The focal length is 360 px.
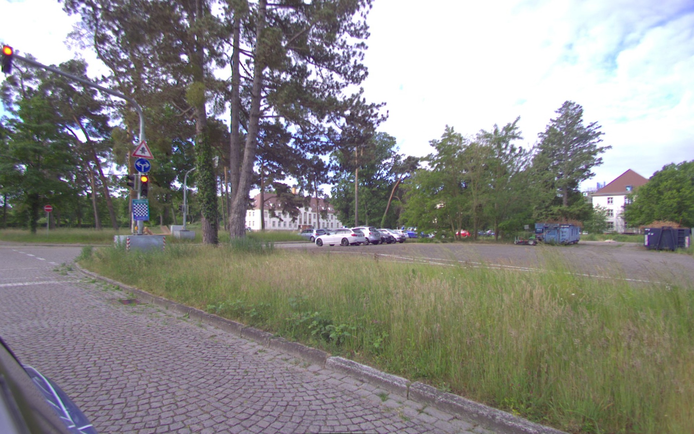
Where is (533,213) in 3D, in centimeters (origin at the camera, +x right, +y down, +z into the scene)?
(1480, -16, 2787)

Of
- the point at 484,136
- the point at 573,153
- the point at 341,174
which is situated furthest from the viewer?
the point at 573,153

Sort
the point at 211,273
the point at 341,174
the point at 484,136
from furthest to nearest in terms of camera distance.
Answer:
the point at 484,136, the point at 341,174, the point at 211,273

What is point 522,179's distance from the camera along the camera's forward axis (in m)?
29.9

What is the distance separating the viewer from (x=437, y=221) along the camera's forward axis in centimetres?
3349

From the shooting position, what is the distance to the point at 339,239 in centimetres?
2912

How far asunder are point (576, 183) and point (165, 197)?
81.0 metres

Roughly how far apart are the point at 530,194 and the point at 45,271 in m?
29.6

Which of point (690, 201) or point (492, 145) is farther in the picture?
point (690, 201)

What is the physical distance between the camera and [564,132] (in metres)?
79.3

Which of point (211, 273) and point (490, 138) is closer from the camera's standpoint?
point (211, 273)

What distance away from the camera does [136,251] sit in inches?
516

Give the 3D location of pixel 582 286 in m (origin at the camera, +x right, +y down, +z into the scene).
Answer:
(3.66, 1.05, 5.49)

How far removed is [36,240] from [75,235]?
13.0ft

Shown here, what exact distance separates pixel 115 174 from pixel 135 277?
94.0 ft

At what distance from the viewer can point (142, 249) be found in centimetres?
1166

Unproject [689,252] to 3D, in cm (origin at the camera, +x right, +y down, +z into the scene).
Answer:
(2219, 227, 2300)

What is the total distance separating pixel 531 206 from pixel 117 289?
30.6 metres

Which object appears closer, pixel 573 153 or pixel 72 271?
pixel 72 271

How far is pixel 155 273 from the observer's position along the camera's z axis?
32.1 feet

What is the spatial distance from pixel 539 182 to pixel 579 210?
58060 mm

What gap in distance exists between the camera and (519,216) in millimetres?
28479

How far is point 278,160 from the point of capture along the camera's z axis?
2225 centimetres
